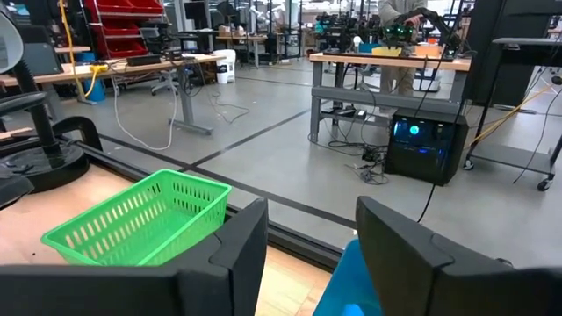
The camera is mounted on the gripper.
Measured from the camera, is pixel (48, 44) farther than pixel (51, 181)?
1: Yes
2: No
1
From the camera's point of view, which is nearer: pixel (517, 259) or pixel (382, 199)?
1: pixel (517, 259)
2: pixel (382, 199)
1
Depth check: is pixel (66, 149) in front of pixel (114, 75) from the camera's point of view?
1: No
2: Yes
2
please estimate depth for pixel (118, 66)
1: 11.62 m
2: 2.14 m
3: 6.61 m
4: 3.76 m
2
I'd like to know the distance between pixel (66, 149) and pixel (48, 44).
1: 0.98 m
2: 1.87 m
2
